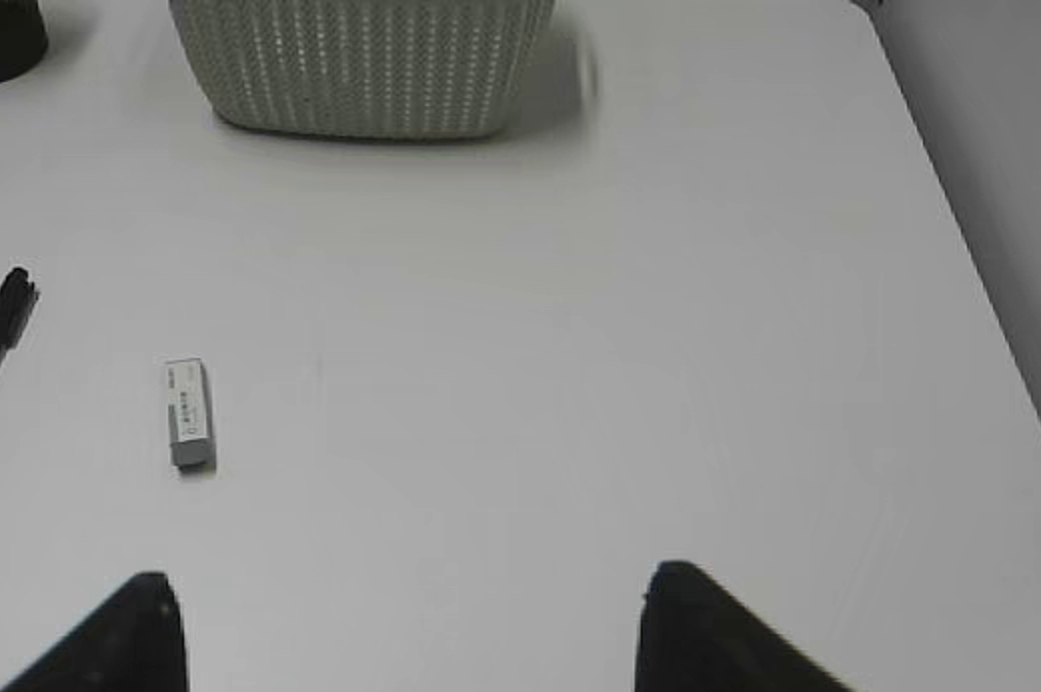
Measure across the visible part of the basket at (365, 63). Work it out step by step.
Physical size ≈ 17.1 cm
Edge pixels: (193, 71), (523, 71)
Size in the image = 523 - 193 = 330 px
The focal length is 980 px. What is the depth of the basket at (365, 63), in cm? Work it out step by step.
Distance from the camera = focal length × physical size / size in the image = 980 × 17.1 / 330 = 50.8 cm
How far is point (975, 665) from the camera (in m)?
0.363
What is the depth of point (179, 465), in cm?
39.9
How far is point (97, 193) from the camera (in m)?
0.509
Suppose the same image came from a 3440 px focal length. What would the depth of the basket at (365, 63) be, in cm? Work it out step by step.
Distance from the camera = focal length × physical size / size in the image = 3440 × 17.1 / 330 = 178.3 cm
